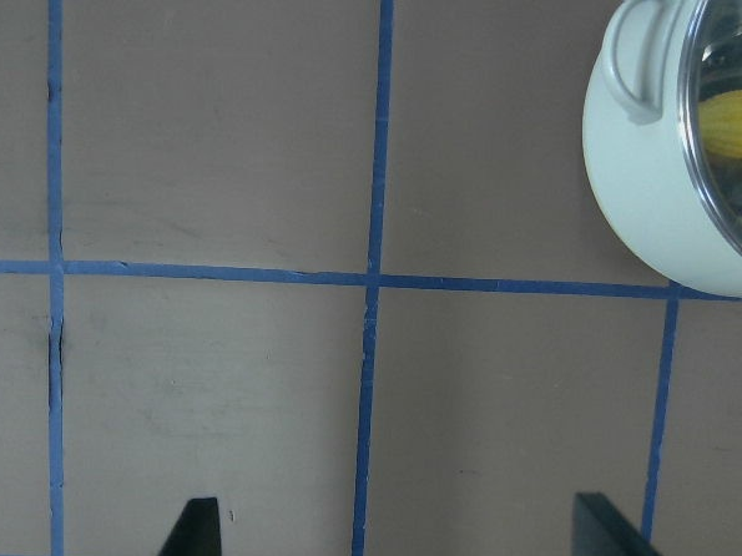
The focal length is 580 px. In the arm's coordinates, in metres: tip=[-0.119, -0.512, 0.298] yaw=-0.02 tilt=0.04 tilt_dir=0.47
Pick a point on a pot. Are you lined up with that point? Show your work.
Pot: at (669, 193)
Going straight down, the gripper lands at: (349, 342)
Gap right in the image ≈ 0.181 m
Gap up in the image ≈ 0.103 m
Image right, in the arm's axes = (cos(yaw), sin(yaw)) = (cos(-0.02), sin(-0.02)) = (1.000, -0.020)
Image up, in the arm's axes = (-sin(yaw), cos(yaw)) = (0.020, 1.000)
Move = gap right * image right + gap up * image up = 0.181 * (1.000, -0.020) + 0.103 * (0.020, 1.000) = (0.183, 0.099) m
New position = tip + move = (-0.119, -0.512) + (0.183, 0.099) = (0.064, -0.413) m
Length of the move = sqrt(0.183^2 + 0.099^2) = 0.208 m
Lined up (within 0.02 m)? 0.208 >= 0.02, so no
